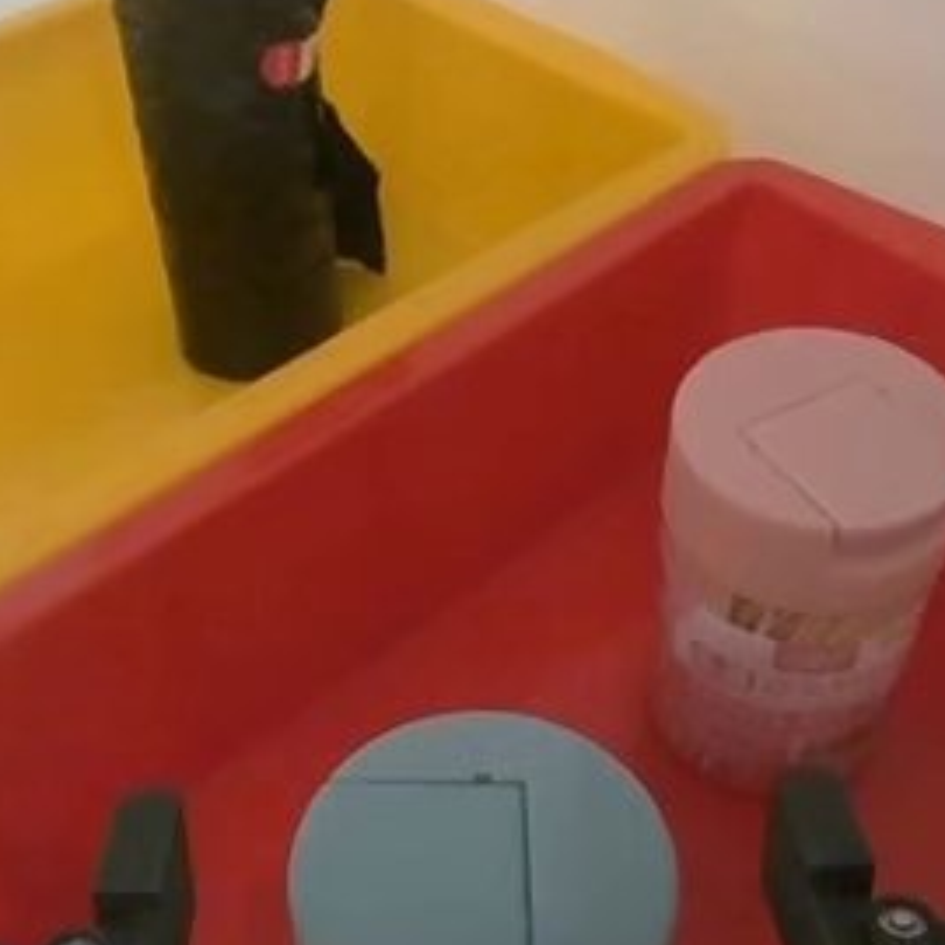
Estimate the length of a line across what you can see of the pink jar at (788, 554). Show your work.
Actual span ~ 4.5 cm
Opposite edges: (660, 537), (938, 574)
Span in pixels = sqrt((938 - 660)**2 + (574 - 537)**2) = 280 px
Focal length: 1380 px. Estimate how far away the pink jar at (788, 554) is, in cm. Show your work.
Distance from the camera = focal length * actual span / span in pixels = 1380 * 4.5 / 280 = 22.2 cm
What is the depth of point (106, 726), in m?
0.24
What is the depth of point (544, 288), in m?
0.27
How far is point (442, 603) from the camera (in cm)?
29.9
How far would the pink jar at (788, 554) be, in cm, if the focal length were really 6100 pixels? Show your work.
Distance from the camera = focal length * actual span / span in pixels = 6100 * 4.5 / 280 = 98.0 cm
